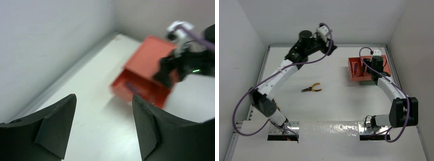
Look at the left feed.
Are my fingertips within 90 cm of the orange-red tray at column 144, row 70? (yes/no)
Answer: Yes.
